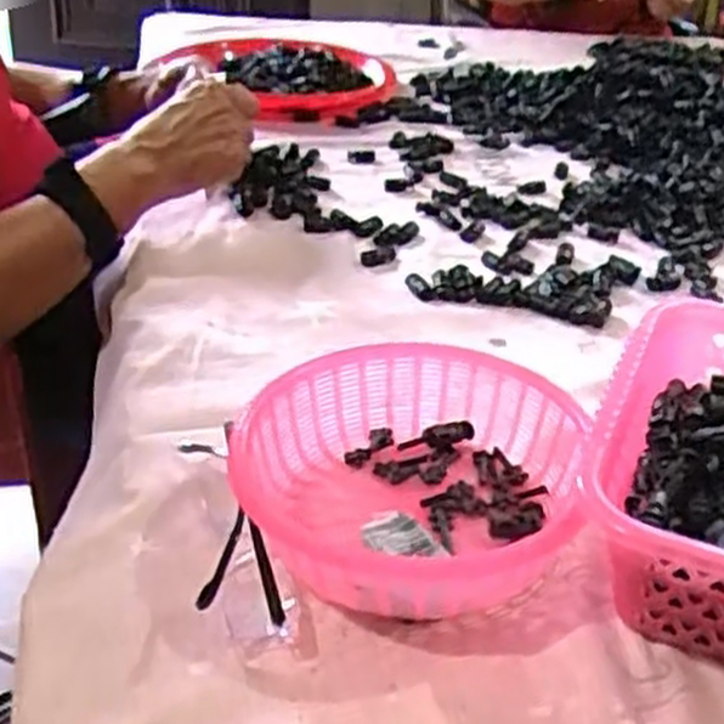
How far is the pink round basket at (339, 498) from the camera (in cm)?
45.4
